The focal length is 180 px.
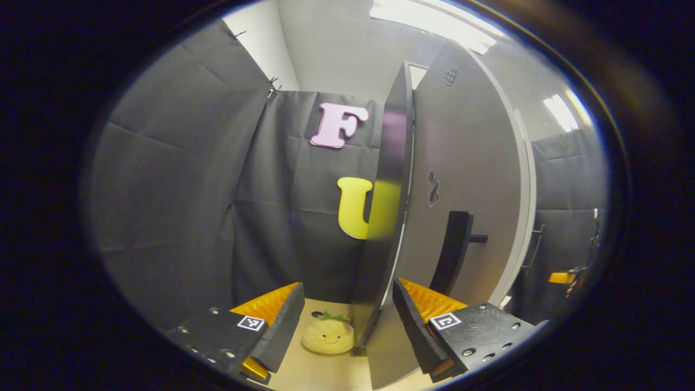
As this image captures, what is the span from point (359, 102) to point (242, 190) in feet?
2.937

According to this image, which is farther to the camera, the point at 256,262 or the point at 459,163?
the point at 256,262

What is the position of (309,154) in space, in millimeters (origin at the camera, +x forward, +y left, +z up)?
(868, 197, 258)

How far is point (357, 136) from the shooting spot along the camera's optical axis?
2.958 ft

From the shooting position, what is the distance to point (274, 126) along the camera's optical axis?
85.7 cm

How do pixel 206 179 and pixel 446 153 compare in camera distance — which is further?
pixel 206 179

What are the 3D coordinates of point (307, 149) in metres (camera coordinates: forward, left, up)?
(0.870, 0.213, 0.294)

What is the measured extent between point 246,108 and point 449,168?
971 millimetres

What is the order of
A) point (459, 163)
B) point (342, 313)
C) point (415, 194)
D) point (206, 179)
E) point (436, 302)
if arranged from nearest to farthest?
point (436, 302) → point (459, 163) → point (415, 194) → point (206, 179) → point (342, 313)

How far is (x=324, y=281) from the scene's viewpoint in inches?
32.67

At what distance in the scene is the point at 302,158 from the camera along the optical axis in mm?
862

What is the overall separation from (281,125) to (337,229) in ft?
2.389

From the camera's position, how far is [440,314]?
7.2 centimetres

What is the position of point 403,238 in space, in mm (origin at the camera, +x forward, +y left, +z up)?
(345, -120, -97)

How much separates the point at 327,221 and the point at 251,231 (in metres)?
0.402

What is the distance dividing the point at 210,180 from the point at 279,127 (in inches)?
20.37

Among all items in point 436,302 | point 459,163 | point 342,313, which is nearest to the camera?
point 436,302

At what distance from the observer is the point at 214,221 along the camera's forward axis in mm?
592

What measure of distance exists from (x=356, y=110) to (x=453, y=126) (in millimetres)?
855

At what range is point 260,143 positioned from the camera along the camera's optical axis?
0.821 metres

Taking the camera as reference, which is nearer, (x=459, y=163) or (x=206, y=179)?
(x=459, y=163)

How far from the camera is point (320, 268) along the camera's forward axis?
827mm

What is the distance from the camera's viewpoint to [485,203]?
0.139 meters
